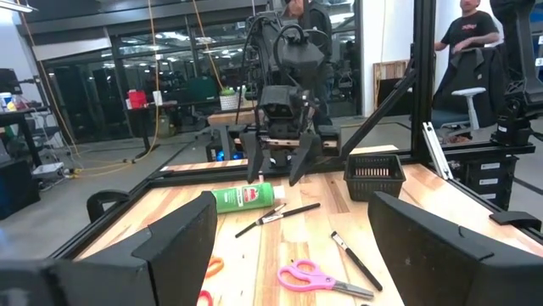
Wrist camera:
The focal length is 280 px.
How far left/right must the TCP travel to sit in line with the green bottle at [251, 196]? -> 0.055 metres to the left, more or less.
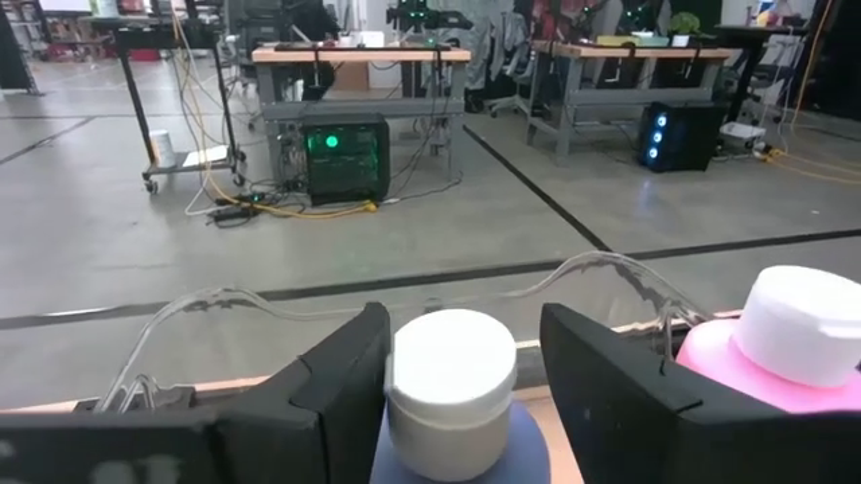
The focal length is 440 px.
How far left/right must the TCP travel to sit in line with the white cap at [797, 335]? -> 0.083 metres to the right, more or less.
